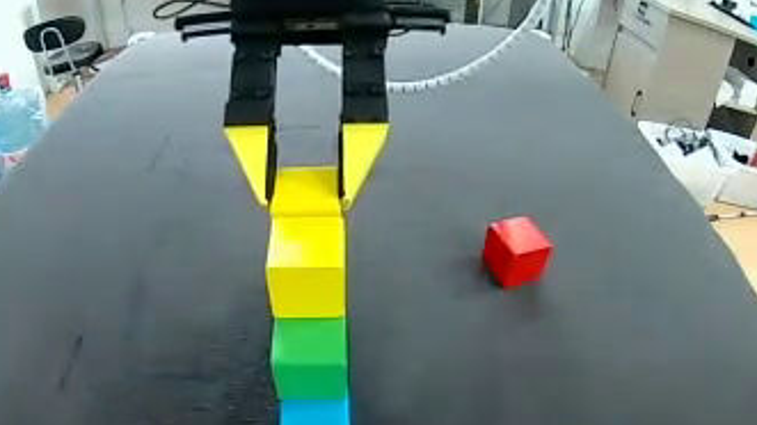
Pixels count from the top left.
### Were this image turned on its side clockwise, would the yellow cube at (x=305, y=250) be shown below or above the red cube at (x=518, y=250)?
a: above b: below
a

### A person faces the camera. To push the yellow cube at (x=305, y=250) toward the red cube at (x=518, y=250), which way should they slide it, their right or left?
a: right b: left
b

